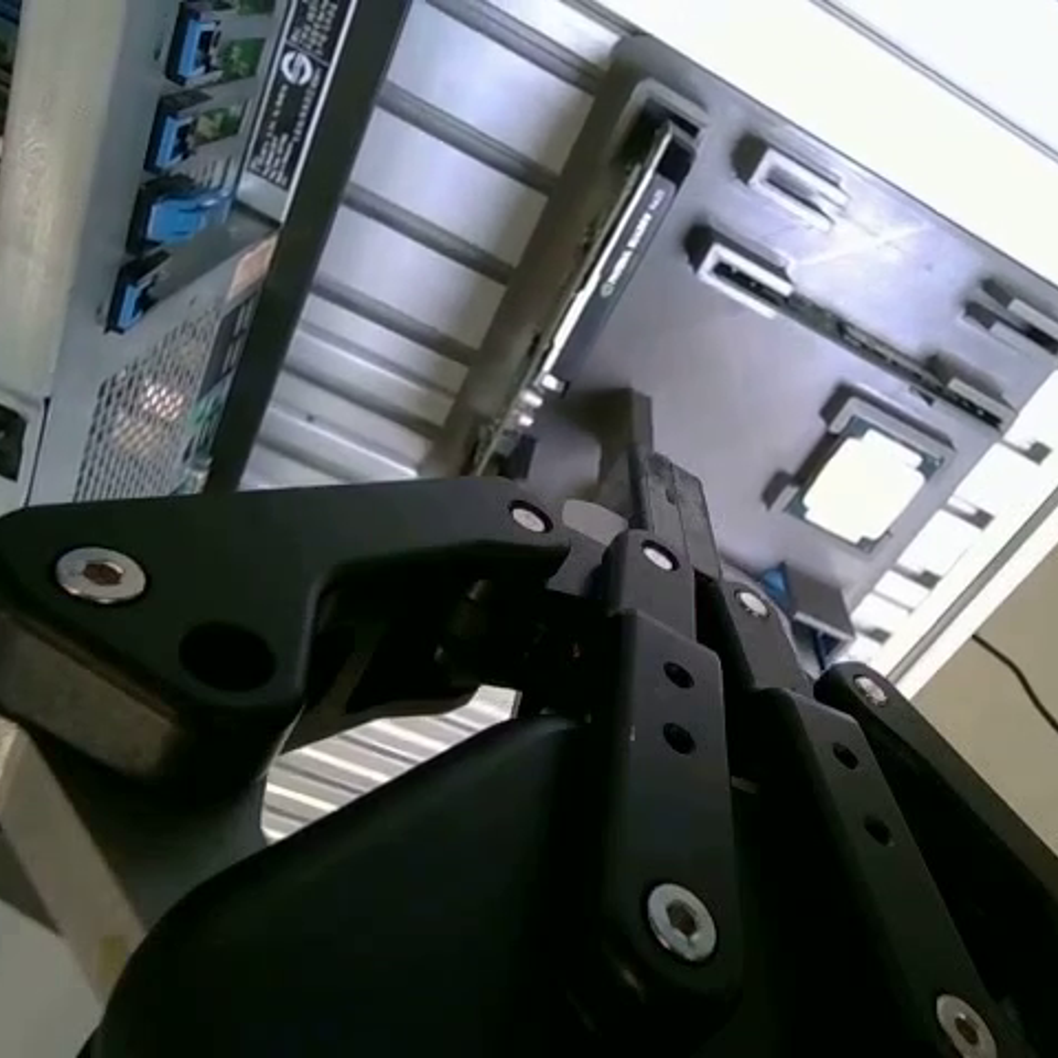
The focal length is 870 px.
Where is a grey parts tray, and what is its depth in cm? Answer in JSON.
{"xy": [719, 270], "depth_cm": 32.3}
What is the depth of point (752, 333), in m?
0.356
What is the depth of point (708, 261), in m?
0.316
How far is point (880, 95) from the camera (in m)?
0.315
